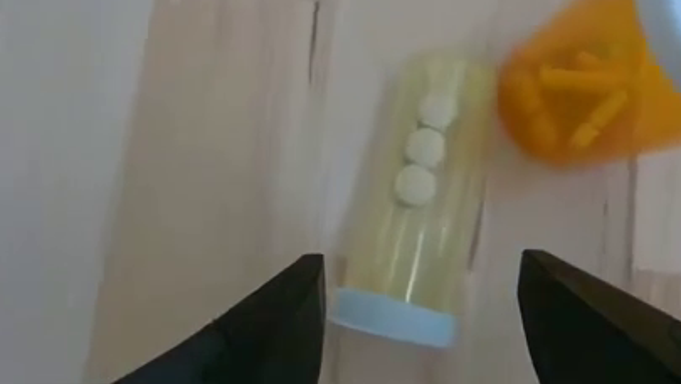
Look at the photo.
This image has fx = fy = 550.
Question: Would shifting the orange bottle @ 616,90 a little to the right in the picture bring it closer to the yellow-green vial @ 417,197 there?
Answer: no

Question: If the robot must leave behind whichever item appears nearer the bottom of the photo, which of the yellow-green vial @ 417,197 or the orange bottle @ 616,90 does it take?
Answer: the orange bottle

